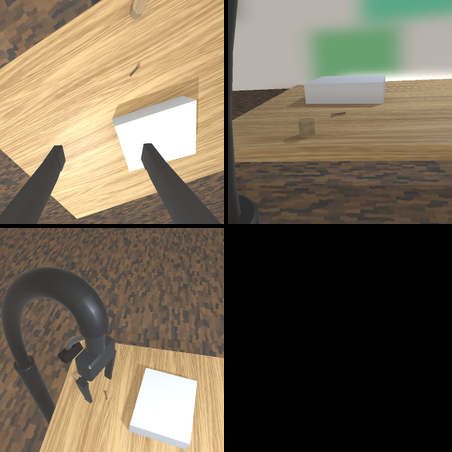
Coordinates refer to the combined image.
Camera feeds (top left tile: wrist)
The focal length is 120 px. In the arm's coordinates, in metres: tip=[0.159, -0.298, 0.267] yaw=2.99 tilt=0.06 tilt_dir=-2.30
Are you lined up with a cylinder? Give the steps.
Cylinder: pixel (137, 8)
Where the gripper would land: (98, 95)
Gap right in the picture: about 0.096 m
Gap up in the picture: about 0.202 m
Picture right, in the arm's axes = (cos(yaw), sin(yaw)) = (cos(2.99), sin(2.99)) = (-0.989, 0.151)
Picture up, in the arm's axes = (-sin(yaw), cos(yaw)) = (-0.151, -0.989)
Move = gap right * picture right + gap up * picture up = 0.096 * (-0.989, 0.151) + 0.202 * (-0.151, -0.989) = (-0.125, -0.185) m
Goal = tip + move = (0.159, -0.298) + (-0.125, -0.185) = (0.034, -0.483) m
Length of the move = sqrt((-0.125)^2 + (-0.185)^2) = 0.223 m
Lined up (within 0.02 m)? 0.223 >= 0.02, so no
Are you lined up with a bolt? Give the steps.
Bolt: pixel (135, 69)
Where the gripper would land: (98, 95)
Gap right in the picture: about 0.111 m
Gap up in the picture: about 0.073 m
Picture right, in the arm's axes = (cos(yaw), sin(yaw)) = (cos(2.99), sin(2.99)) = (-0.989, 0.151)
Picture up, in the arm's axes = (-sin(yaw), cos(yaw)) = (-0.151, -0.989)
Move = gap right * picture right + gap up * picture up = 0.111 * (-0.989, 0.151) + 0.073 * (-0.151, -0.989) = (-0.121, -0.055) m
Goal = tip + move = (0.159, -0.298) + (-0.121, -0.055) = (0.038, -0.353) m
Length of the move = sqrt((-0.121)^2 + (-0.055)^2) = 0.133 m
Lined up (within 0.02 m)? 0.133 >= 0.02, so no
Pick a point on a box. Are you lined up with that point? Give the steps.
Box: pixel (158, 130)
Where the gripper would land: (98, 95)
Gap right in the picture: about 0.189 m
Gap up in the picture: about -0.104 m
Picture right, in the arm's axes = (cos(yaw), sin(yaw)) = (cos(2.99), sin(2.99)) = (-0.989, 0.151)
Picture up, in the arm's axes = (-sin(yaw), cos(yaw)) = (-0.151, -0.989)
Move = gap right * picture right + gap up * picture up = 0.189 * (-0.989, 0.151) + (-0.104) * (-0.151, -0.989) = (-0.171, 0.131) m
Goal = tip + move = (0.159, -0.298) + (-0.171, 0.131) = (-0.012, -0.167) m
Length of the move = sqrt((-0.171)^2 + 0.131^2) = 0.215 m
Lined up (within 0.02 m)? 0.215 >= 0.02, so no
